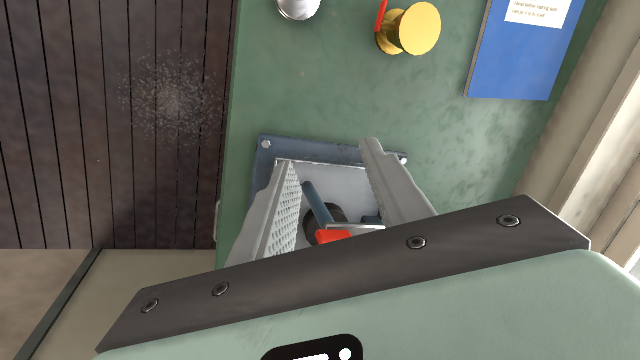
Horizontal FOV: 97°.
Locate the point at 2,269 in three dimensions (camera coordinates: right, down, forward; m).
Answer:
(-1.425, 0.402, 1.273)

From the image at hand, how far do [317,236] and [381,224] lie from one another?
106mm

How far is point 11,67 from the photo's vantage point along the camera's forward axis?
3.303 ft

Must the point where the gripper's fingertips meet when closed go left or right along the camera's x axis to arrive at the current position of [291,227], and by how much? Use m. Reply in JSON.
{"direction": "left", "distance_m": 0.020}

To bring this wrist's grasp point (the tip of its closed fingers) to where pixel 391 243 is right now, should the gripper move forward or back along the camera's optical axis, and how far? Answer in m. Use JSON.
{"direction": "back", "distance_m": 0.117}

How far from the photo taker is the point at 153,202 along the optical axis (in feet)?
4.375

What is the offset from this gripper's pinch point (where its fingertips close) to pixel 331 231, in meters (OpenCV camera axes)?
(0.010, 0.079, 0.199)

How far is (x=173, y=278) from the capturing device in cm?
128.3

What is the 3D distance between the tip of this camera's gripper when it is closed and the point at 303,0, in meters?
0.333

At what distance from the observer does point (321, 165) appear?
520 mm

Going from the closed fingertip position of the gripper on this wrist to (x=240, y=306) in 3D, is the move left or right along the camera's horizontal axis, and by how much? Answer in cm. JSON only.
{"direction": "left", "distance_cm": 2.4}

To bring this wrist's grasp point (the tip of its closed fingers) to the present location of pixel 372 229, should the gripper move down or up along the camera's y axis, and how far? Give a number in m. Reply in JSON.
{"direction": "down", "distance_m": 0.081}

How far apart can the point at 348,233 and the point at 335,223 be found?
0.88 inches

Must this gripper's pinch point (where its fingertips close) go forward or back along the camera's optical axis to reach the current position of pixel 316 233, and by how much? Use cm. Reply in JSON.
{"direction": "forward", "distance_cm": 19.3}

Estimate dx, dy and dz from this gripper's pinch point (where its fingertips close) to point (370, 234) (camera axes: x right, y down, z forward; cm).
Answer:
(0.7, 2.3, -11.1)

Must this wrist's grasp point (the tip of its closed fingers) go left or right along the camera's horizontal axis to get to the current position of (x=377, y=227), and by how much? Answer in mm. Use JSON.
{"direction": "right", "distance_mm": 78}

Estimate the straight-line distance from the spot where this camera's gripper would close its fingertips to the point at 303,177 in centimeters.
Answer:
33.7

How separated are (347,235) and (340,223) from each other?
0.022 m

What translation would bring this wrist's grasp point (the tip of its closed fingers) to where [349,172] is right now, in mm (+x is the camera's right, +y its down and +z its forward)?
(51, -5, 357)

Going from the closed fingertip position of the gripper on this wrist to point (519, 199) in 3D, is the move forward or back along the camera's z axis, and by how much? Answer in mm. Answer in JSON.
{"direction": "back", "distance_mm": 117}
